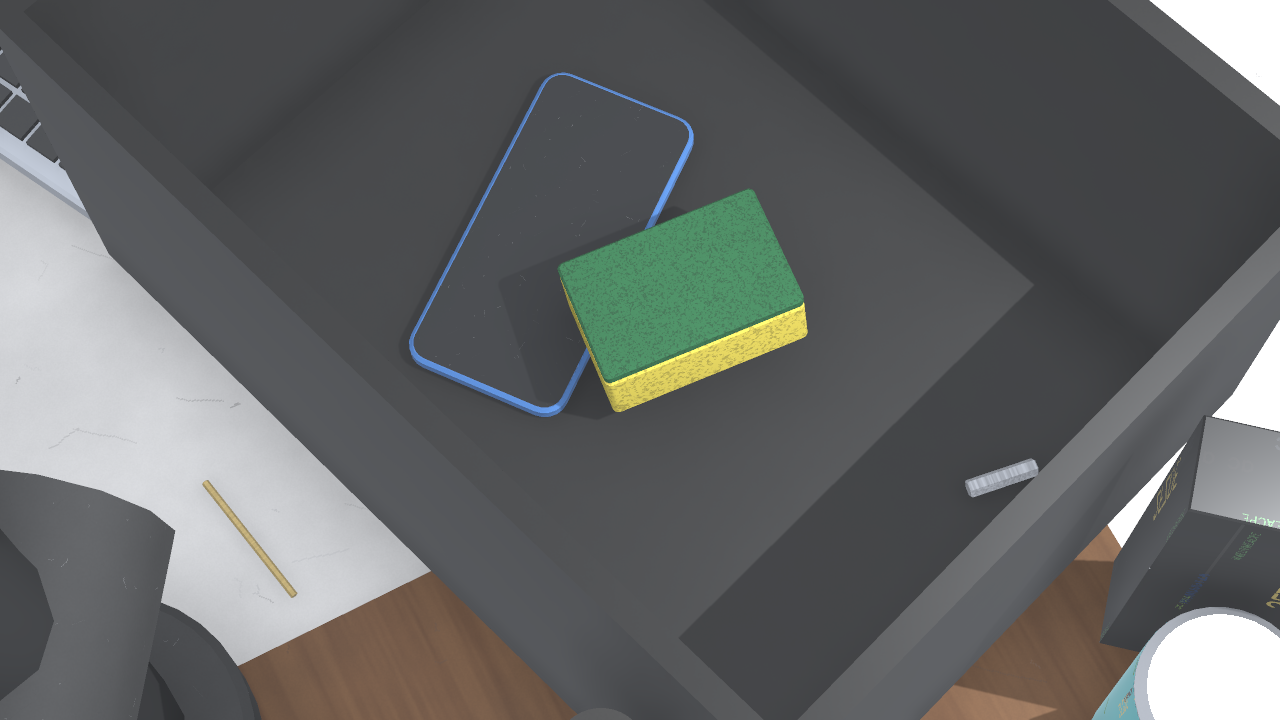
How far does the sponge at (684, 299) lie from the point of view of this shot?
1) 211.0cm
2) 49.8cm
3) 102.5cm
3) 102.5cm
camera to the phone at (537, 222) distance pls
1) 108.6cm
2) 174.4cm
1) 108.6cm
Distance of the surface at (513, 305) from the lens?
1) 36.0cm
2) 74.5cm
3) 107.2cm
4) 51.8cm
3) 107.2cm
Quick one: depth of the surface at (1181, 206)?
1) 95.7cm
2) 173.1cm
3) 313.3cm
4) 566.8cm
1) 95.7cm
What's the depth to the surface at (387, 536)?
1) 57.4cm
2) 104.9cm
2) 104.9cm
